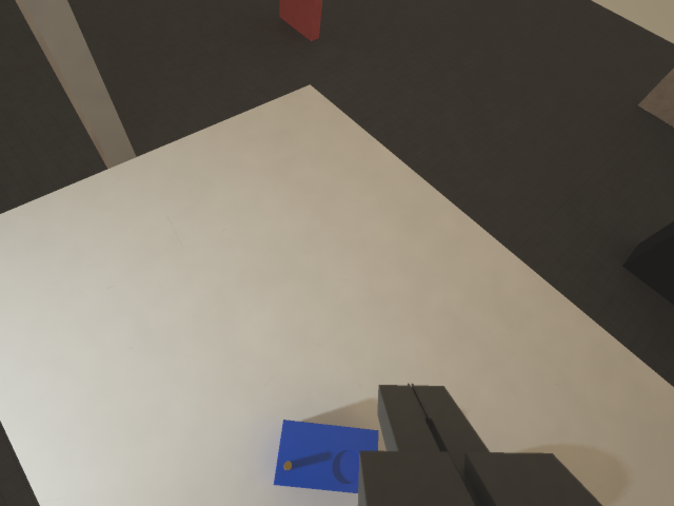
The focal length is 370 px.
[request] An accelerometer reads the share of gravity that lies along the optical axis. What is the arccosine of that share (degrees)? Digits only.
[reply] 32
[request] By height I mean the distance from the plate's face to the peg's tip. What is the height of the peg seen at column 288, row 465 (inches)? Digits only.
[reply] 0.8
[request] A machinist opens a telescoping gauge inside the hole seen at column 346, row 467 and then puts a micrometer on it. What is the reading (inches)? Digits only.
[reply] 1.1
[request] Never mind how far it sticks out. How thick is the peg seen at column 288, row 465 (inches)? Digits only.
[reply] 0.3
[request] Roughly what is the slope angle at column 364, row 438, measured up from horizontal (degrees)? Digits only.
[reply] 0
